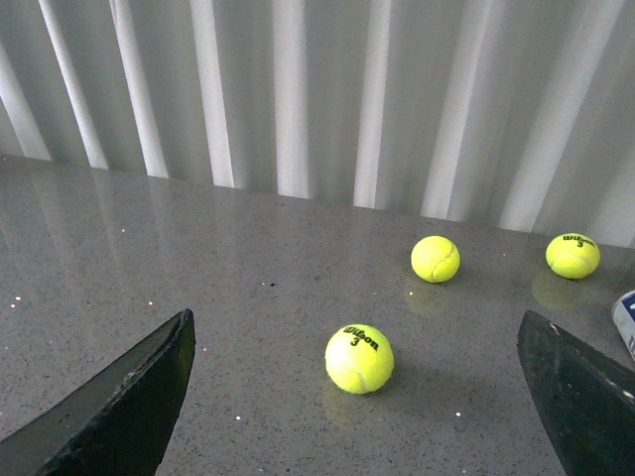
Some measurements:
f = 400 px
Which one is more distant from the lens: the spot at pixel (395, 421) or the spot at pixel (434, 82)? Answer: The spot at pixel (434, 82)
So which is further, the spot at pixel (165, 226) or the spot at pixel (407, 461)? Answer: The spot at pixel (165, 226)
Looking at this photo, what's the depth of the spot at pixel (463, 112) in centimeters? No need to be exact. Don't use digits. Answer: Sixty-three centimetres
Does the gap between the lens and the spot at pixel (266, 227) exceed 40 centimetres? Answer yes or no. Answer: Yes
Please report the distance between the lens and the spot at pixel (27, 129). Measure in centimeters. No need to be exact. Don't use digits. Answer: Eighty-nine centimetres
